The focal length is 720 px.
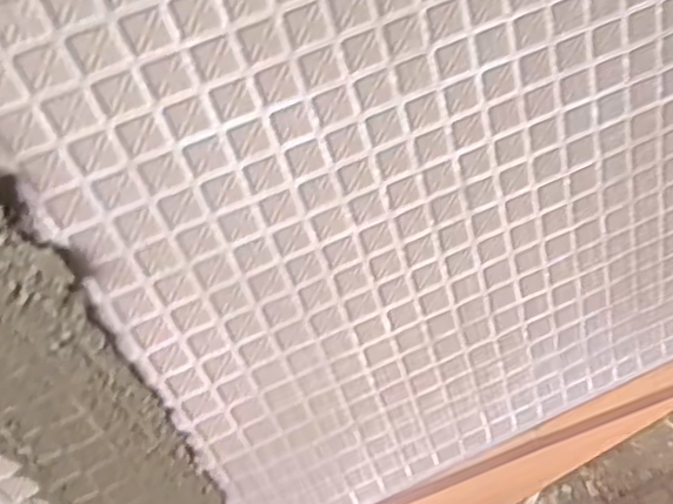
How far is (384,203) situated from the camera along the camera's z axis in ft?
1.457

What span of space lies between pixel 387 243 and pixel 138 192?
15.6 centimetres

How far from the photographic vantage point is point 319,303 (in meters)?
0.476

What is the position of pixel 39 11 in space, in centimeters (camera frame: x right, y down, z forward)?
(-13.2, -10.8, 33.1)

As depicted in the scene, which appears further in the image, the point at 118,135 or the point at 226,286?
the point at 226,286

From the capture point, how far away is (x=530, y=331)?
550mm

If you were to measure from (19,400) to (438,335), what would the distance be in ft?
0.888

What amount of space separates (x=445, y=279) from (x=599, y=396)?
24.3cm

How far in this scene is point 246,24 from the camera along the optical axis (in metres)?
0.357

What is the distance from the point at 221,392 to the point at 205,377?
0.019 m

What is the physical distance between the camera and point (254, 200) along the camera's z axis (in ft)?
1.372

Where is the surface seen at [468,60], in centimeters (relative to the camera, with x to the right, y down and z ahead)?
(7.5, -10.9, 40.2)

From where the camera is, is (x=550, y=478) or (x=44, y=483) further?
(x=550, y=478)

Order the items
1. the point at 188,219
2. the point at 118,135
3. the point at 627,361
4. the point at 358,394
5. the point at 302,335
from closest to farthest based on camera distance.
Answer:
the point at 118,135
the point at 188,219
the point at 302,335
the point at 358,394
the point at 627,361

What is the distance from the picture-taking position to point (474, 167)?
446mm

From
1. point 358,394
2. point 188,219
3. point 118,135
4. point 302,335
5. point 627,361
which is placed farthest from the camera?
point 627,361

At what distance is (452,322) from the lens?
1.709 feet

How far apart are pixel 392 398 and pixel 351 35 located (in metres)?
0.285

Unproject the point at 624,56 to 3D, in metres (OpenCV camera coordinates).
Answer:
(0.178, -0.121, 0.427)

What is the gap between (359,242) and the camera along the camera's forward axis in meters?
0.456

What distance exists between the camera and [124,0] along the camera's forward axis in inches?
13.26

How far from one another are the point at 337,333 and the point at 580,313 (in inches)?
7.90

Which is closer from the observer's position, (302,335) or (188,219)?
(188,219)
